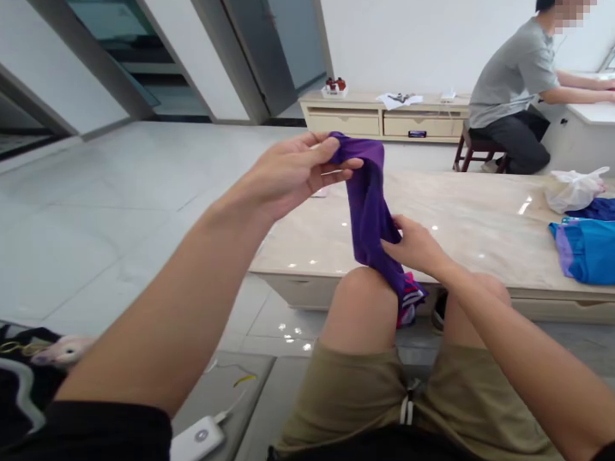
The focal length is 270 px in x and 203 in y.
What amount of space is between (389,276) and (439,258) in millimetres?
139

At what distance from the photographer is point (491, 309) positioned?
0.263m

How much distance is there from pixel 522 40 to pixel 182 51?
2.573 meters

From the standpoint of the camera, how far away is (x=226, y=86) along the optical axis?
2693 millimetres

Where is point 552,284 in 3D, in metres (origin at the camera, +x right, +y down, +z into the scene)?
(0.623, 0.195, 0.548)

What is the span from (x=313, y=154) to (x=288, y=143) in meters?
0.038

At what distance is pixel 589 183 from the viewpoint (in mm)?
636

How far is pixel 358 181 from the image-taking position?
371mm

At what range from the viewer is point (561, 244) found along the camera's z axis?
61.0cm

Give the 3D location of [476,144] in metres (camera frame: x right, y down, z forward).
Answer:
(0.909, -0.641, 1.254)

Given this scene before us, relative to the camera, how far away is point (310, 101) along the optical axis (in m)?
2.185

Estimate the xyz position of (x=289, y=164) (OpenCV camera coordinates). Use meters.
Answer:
(-0.015, -0.083, 0.269)

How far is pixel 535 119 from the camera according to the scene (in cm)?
108.3

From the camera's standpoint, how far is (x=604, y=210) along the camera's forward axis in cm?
61.8

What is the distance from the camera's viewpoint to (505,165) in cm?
133.3
